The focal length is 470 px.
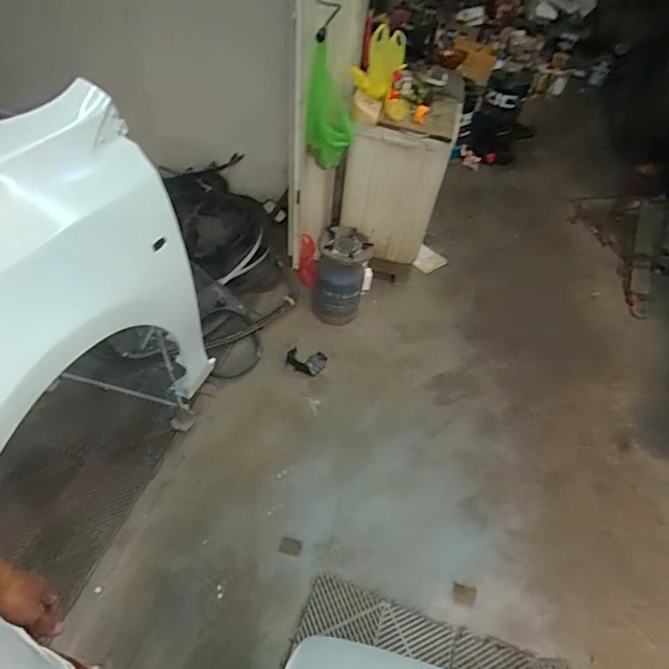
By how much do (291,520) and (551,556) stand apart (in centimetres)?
81.4

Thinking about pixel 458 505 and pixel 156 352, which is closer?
pixel 458 505

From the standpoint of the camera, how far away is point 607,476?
5.555 ft

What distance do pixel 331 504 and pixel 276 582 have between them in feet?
0.892

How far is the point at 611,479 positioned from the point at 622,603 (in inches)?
17.16

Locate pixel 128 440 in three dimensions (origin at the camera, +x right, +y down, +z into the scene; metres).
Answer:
(-0.682, 0.352, 1.561)

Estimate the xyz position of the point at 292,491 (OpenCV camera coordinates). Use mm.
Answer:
(-135, 501, 1505)

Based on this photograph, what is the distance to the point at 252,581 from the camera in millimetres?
1340

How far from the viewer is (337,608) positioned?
4.288 feet

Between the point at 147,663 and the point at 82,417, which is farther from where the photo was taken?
the point at 82,417

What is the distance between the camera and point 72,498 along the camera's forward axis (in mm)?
1426

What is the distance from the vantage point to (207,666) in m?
1.201

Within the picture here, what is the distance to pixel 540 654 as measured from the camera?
1.261m

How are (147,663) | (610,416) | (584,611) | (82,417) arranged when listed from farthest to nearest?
(610,416), (82,417), (584,611), (147,663)

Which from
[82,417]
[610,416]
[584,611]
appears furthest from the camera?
[610,416]

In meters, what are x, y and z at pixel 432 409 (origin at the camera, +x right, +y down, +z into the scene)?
(0.373, 0.283, 1.788)

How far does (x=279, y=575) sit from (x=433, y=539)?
1.563ft

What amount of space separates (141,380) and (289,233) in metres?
0.894

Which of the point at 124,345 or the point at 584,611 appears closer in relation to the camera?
the point at 584,611

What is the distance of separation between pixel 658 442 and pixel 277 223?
6.185 ft

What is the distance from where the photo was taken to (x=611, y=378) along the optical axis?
1.979m

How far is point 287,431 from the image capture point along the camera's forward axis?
164.8 cm

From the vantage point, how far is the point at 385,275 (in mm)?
2151
